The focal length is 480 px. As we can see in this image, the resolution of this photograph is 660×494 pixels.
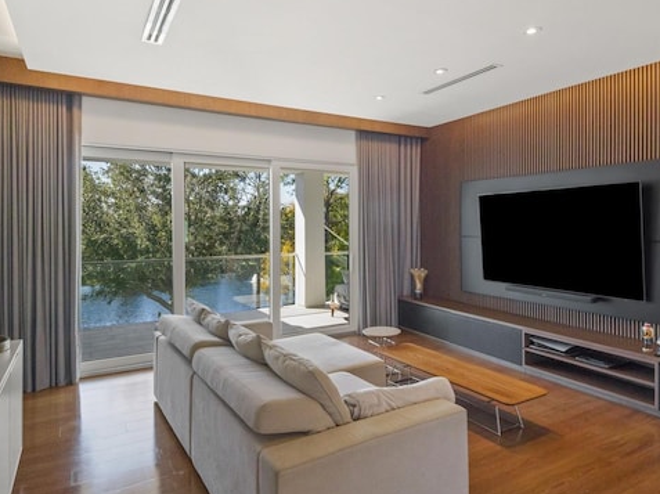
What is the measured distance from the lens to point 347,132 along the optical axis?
5853 mm

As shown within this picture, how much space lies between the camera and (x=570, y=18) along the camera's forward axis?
271 cm

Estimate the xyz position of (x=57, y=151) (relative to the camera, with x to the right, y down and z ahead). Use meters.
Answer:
(-2.35, -0.83, 4.26)

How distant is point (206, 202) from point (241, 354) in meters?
2.79

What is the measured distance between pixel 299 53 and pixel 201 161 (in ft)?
6.55

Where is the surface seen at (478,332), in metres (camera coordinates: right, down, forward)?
(1.54, 0.88, 4.88)

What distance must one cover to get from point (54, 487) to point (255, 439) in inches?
57.3

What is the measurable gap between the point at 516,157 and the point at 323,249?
248cm

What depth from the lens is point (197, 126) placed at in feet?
16.1

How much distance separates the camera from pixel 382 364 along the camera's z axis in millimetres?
3418

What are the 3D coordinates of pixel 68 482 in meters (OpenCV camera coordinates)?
(-1.39, 1.26, 2.72)

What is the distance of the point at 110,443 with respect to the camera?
10.4ft

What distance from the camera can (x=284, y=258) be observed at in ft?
18.2

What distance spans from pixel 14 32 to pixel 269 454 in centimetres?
341

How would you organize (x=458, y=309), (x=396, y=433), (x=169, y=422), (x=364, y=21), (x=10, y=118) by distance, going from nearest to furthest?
(x=396, y=433), (x=364, y=21), (x=169, y=422), (x=10, y=118), (x=458, y=309)

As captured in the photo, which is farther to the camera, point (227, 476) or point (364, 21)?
point (364, 21)

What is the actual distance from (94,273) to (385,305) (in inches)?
130

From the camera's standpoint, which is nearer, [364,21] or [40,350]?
[364,21]

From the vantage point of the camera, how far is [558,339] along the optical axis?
404cm

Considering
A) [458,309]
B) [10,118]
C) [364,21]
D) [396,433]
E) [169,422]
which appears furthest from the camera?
[458,309]

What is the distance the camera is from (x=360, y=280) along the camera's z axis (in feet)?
19.7

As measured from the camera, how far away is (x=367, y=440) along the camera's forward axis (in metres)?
1.90
